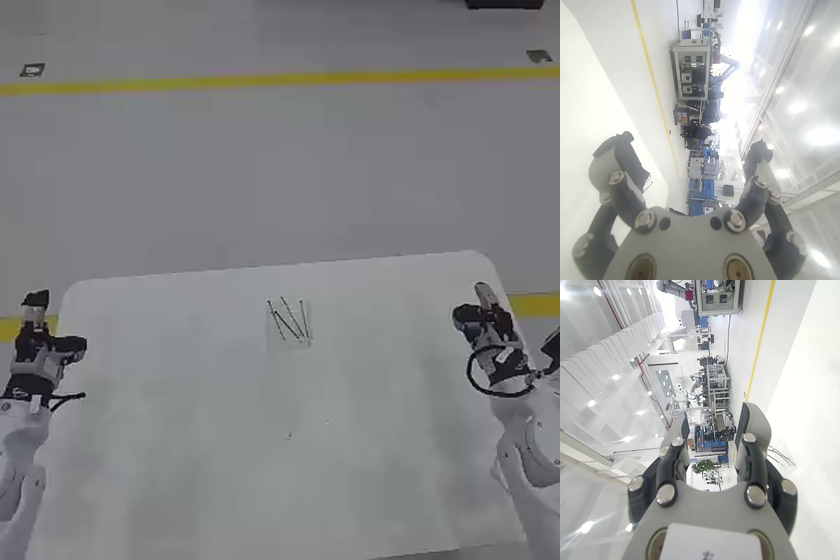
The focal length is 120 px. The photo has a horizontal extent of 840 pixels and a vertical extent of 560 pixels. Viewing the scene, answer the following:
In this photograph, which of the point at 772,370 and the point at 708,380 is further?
the point at 708,380

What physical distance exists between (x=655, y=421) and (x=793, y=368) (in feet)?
22.078

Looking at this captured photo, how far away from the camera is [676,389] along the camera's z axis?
6.305 m

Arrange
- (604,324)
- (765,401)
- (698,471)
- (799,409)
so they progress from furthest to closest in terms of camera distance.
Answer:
(698,471) > (604,324) > (765,401) > (799,409)

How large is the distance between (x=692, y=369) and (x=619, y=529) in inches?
290.87

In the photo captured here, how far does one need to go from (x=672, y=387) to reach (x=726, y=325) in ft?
12.951

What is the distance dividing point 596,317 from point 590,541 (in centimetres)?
689.0

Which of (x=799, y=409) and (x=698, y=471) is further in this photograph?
(x=698, y=471)

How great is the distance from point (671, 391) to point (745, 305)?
16.488ft

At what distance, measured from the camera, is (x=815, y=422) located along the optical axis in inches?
9.19

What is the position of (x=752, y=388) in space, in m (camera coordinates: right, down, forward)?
(1.057, -0.643, 2.218)

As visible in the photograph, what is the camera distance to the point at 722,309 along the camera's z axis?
2290 mm

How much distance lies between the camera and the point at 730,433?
414.6 cm

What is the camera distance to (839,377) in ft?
0.572

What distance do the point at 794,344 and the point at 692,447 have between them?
5.563 m

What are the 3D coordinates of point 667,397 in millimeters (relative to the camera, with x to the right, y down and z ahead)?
(-1723, -1271, 6586)

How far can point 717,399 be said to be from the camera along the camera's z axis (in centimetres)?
417.4

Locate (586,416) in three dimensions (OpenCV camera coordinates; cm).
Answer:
(-315.0, -12.2, 368.9)

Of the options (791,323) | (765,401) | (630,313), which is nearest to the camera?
(791,323)

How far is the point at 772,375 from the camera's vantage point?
1459 millimetres

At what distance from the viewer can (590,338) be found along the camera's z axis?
3570 millimetres

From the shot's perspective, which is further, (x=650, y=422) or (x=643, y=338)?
(x=650, y=422)

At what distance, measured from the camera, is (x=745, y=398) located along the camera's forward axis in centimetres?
268.9
